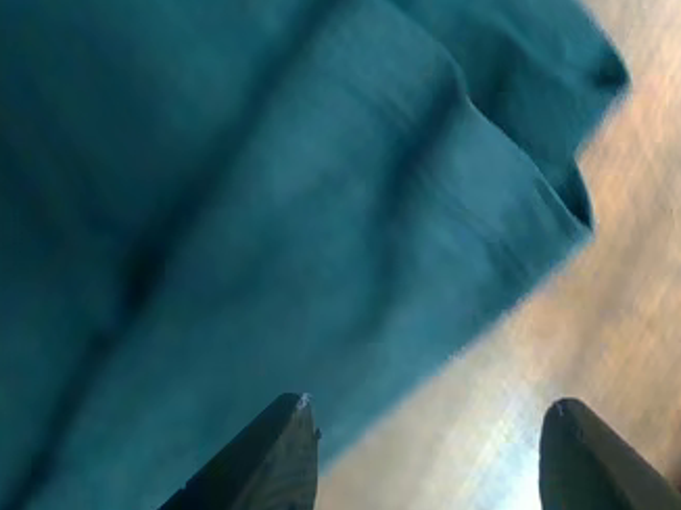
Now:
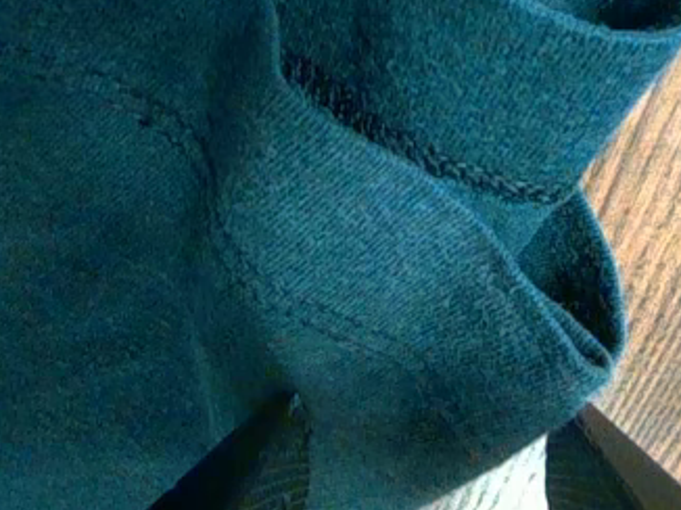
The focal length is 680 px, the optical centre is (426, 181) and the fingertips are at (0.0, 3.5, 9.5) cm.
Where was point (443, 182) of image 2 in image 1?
[525, 152]
